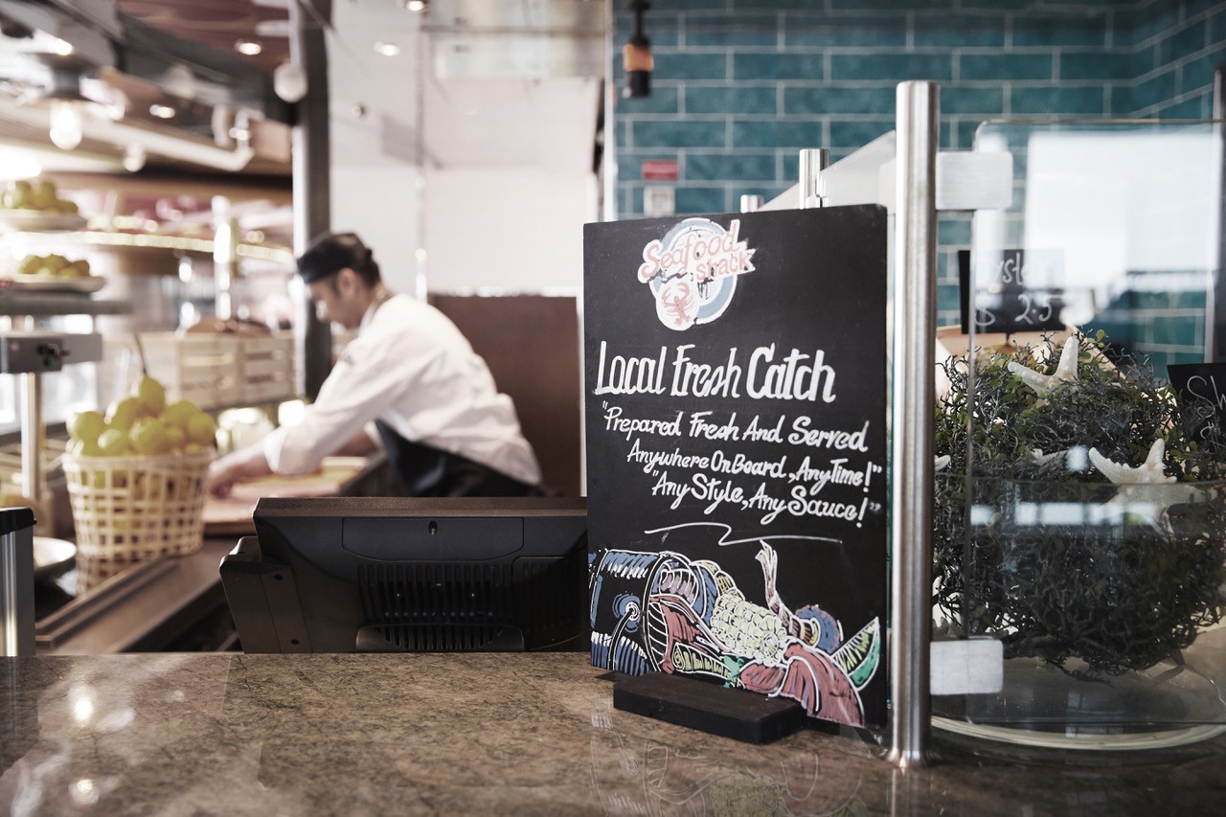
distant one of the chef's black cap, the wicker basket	The chef's black cap
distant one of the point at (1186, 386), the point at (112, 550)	The point at (112, 550)
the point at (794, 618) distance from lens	6.5 feet
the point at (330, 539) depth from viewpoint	7.2 feet
